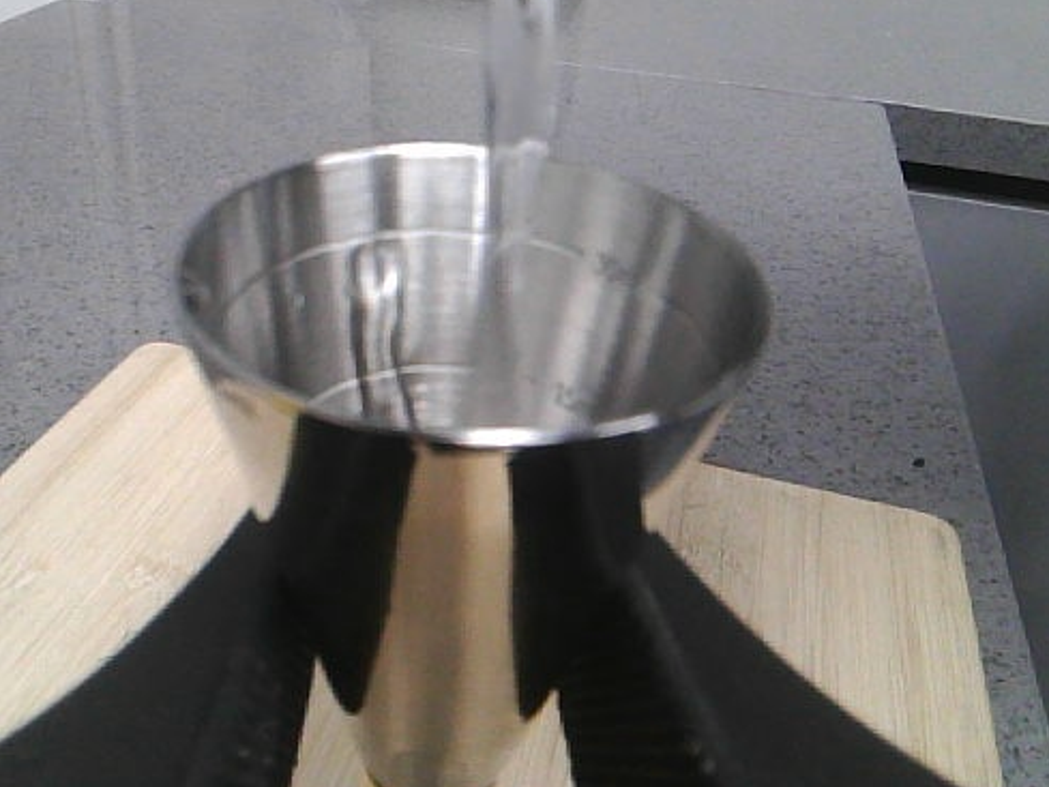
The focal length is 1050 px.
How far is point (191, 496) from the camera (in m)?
0.313
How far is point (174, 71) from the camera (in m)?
0.706
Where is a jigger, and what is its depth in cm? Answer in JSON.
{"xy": [460, 402], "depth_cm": 10.9}
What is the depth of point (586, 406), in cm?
10.0
